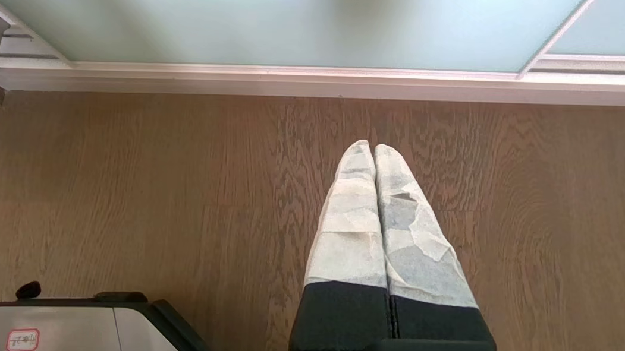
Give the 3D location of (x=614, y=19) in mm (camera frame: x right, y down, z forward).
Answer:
(460, -238, 548)

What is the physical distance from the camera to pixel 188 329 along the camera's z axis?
18.30 inches

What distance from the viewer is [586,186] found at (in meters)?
0.719

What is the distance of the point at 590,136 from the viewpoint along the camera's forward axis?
74.1 centimetres

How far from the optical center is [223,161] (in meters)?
0.762

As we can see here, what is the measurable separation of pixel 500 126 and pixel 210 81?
0.585 meters

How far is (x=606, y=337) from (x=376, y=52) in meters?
0.663

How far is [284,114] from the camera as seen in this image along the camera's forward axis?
2.562ft

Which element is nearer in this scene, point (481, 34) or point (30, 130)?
point (481, 34)

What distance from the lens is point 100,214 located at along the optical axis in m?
0.745

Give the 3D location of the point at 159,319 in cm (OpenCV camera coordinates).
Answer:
(-17.3, 16.4, 44.3)

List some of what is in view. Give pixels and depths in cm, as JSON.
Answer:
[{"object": "door", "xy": [310, 9], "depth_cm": 55.6}]

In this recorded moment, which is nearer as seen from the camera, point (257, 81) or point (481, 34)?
point (481, 34)

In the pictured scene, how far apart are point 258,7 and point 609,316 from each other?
81.3cm

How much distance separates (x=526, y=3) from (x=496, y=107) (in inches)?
10.94

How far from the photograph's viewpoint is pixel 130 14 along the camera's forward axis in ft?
1.936

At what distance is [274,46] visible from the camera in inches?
25.58
